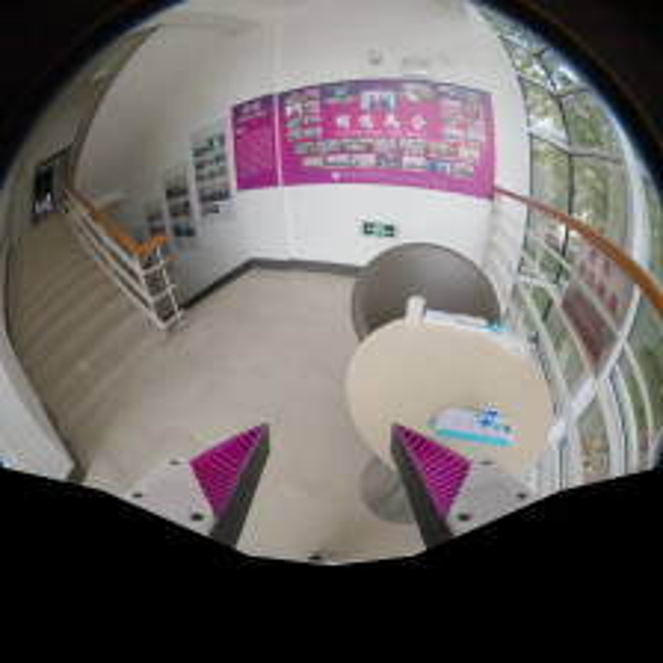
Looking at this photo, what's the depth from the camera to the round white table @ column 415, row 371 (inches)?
Close to 25.3 in.
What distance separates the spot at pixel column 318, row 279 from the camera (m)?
Roughly 2.887 m from the viewpoint.
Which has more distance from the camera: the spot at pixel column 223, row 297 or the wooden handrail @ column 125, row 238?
The spot at pixel column 223, row 297, it's more distant.
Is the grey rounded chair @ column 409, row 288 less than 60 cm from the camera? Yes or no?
No.
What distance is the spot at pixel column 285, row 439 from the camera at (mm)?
1337 mm or so.
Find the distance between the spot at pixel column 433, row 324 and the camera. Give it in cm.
80.7 cm or so.
